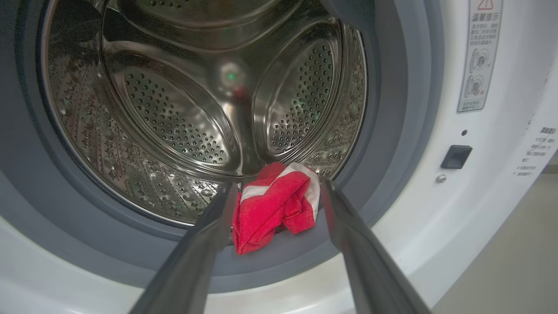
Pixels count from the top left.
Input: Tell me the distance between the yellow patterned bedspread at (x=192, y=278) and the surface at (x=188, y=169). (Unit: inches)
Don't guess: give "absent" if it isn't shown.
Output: absent
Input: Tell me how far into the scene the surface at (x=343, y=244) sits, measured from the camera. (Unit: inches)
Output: 3.1
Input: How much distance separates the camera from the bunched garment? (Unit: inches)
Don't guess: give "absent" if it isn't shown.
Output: 9.1
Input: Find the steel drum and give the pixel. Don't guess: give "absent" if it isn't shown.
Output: (x=174, y=121)
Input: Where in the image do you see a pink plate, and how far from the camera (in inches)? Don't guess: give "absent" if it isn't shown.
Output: absent
